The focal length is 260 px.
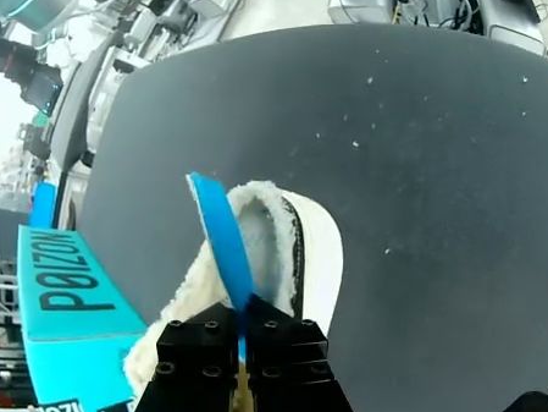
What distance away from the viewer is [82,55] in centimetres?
305.9

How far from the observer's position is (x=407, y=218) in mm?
141

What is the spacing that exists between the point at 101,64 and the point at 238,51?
1.007 m

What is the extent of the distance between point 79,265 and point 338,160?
419mm

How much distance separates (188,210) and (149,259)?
91 mm

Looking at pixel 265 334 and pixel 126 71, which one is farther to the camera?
pixel 126 71

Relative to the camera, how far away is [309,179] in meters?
0.182

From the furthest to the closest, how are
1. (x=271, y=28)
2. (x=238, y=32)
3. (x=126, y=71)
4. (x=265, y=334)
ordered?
1. (x=238, y=32)
2. (x=271, y=28)
3. (x=126, y=71)
4. (x=265, y=334)

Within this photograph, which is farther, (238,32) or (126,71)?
(238,32)

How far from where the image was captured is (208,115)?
258 millimetres

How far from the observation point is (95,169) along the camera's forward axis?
462 millimetres

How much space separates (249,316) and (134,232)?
273mm

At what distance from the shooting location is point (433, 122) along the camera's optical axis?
5.41 inches

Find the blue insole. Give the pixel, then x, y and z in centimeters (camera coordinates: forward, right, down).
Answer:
(225, 231), at (11.7, -2.2, 1.2)

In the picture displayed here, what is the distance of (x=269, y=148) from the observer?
206mm

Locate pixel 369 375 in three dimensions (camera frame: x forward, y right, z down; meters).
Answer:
(0.133, 0.065, 0.108)

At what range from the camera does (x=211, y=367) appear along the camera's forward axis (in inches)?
2.89

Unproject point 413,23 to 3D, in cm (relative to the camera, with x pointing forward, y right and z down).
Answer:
(60.3, 48.5, -59.3)
